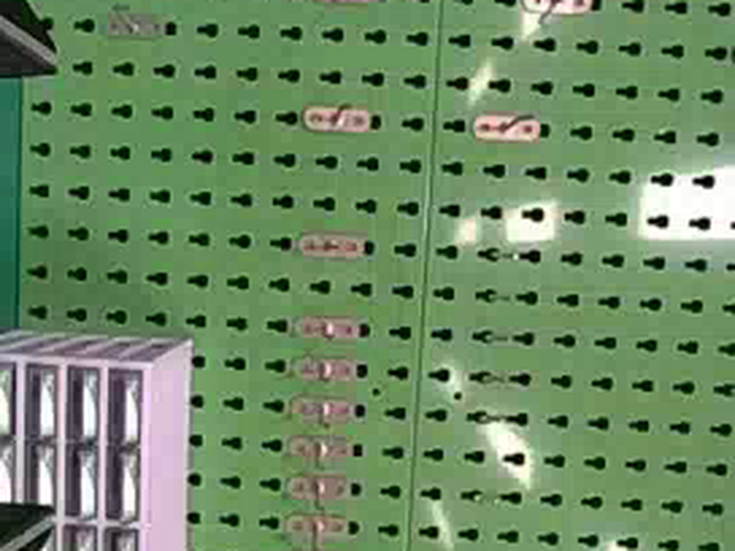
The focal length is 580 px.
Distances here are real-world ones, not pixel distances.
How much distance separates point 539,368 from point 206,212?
0.447 metres

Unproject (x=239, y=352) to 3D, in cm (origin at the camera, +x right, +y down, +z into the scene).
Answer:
(-15.9, 9.5, 70.9)

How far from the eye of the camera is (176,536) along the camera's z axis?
66.7 cm

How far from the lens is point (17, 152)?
68.2 cm

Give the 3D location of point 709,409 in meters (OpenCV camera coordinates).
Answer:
(0.416, 0.164, 0.730)

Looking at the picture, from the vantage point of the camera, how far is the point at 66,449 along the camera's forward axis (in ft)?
1.805

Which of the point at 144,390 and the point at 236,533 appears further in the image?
the point at 236,533

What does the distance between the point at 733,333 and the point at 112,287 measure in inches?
29.86

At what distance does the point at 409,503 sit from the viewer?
2.380 feet

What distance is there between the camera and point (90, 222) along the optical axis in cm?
69.6

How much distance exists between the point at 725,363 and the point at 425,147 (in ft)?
1.472

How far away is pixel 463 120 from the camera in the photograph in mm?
703

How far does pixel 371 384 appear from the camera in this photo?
2.349 feet

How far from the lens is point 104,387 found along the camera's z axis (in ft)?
1.796

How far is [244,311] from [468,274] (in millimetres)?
276

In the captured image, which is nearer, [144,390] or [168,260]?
[144,390]

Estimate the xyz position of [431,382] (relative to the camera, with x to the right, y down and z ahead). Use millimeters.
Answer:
(76, 131, 717)

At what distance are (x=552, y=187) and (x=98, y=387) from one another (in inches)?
21.67

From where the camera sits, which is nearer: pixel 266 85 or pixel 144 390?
pixel 144 390

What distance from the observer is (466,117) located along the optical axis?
703mm

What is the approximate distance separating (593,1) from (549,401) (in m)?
0.488
